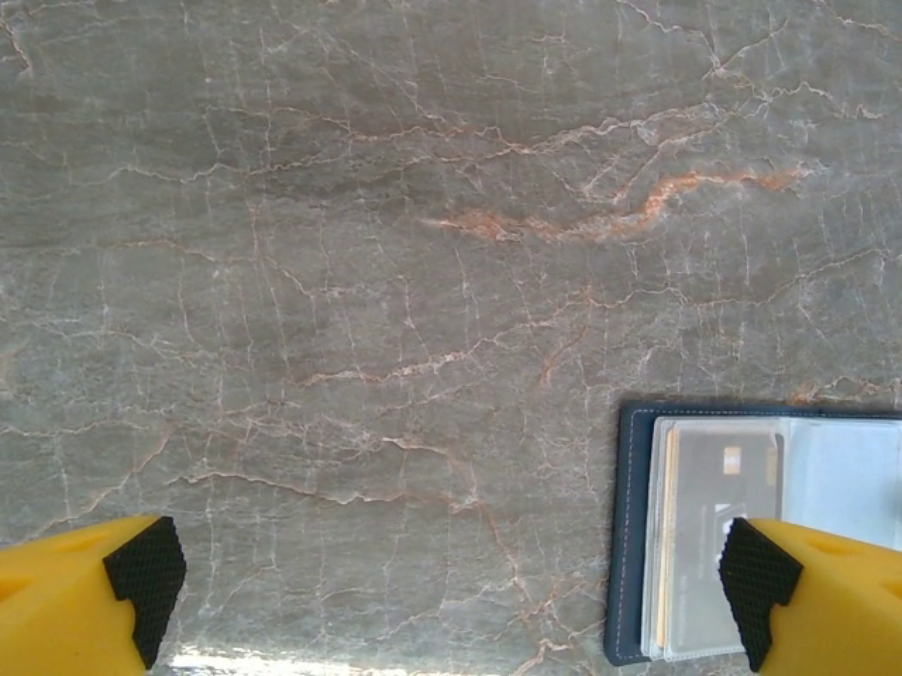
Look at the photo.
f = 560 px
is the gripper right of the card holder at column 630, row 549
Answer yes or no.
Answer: no
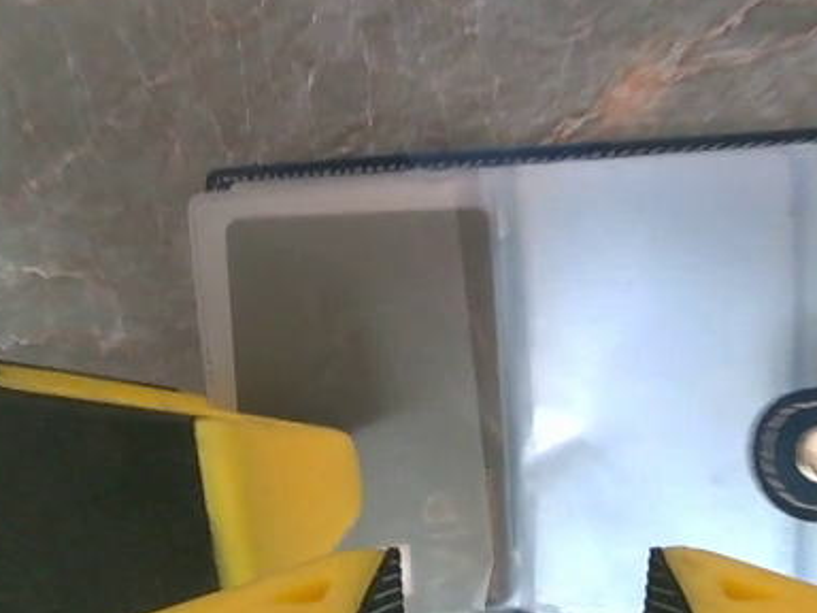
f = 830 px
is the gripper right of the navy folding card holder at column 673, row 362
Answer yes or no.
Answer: no
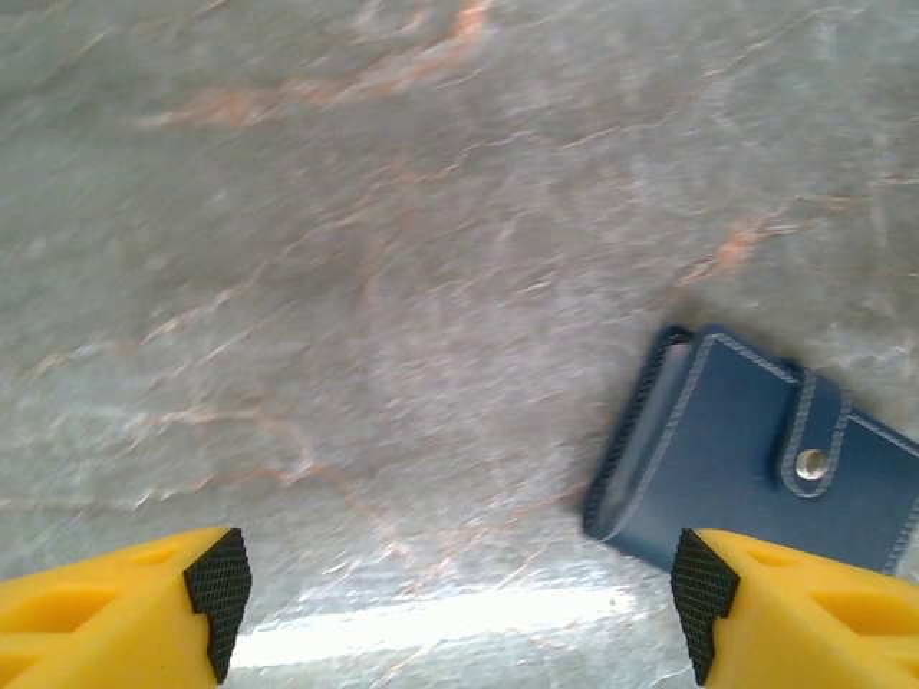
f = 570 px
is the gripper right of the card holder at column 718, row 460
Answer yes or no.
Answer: no
